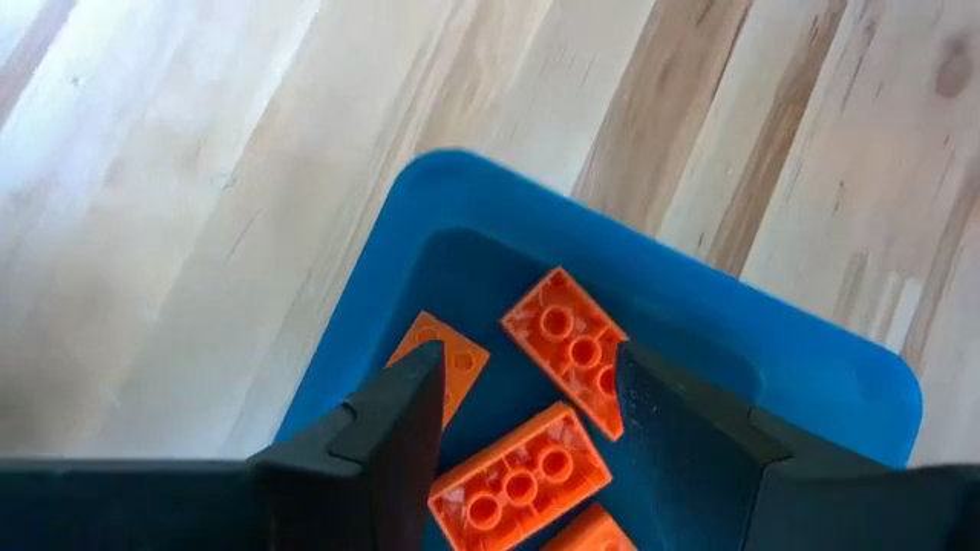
Vertical direction of the blue tray at column 475, row 230 from the orange block at column 559, row 326 in the frame: up
Increasing the gripper's distance from the orange block at column 559, row 326 requires a lateral move to the left.
